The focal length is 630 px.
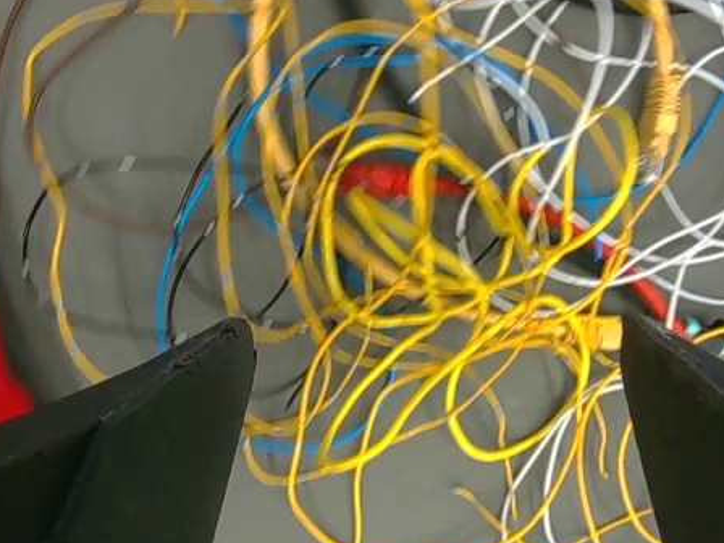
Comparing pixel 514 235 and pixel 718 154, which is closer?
pixel 514 235

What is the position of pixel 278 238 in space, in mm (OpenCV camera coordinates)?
(-30, -12, 234)

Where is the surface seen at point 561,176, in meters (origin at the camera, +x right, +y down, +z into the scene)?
(0.078, -0.037, 0.239)

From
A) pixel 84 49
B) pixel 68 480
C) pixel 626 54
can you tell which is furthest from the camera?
pixel 626 54

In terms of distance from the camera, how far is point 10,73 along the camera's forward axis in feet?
0.713

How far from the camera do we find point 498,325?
0.681ft

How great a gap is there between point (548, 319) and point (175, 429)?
0.160 metres

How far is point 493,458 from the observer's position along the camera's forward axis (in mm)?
250

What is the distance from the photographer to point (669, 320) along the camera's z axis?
9.64 inches

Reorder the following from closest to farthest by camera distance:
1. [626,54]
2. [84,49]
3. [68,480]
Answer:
[68,480] < [84,49] < [626,54]

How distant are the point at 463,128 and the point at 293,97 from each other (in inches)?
2.50

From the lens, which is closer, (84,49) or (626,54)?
(84,49)

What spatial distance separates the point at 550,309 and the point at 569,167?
0.182 feet

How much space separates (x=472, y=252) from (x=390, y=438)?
0.076 m

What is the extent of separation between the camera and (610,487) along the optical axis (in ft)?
0.865

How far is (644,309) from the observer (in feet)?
0.823

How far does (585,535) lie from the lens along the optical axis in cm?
26.5

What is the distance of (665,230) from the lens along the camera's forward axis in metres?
0.252

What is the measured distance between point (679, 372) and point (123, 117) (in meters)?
0.194

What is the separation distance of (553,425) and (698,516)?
15.7 cm

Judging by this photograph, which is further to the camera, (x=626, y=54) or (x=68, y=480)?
(x=626, y=54)

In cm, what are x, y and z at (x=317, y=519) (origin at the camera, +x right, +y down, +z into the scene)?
(-1.7, 9.6, 25.0)

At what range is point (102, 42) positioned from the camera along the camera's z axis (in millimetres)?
219
